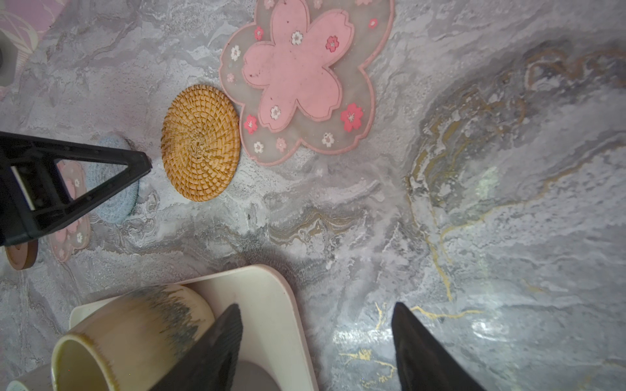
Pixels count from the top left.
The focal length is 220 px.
Depth estimate for pixel (373, 340), please. (Unit: mm)
163 mm.

Now find how far pixel (227, 319) is from pixel (337, 33). (Unit: mm)
183 mm.

So which is further, pixel (501, 266) or pixel (227, 319)?
Pixel (501, 266).

Would you say pixel (349, 226) or pixel (80, 164) is farther from the camera?
Pixel (80, 164).

camera to pixel (409, 218) distance pls
(Unit: mm)
151 mm.

Report the depth value at pixel (337, 33). (Unit: mm)
165 mm.

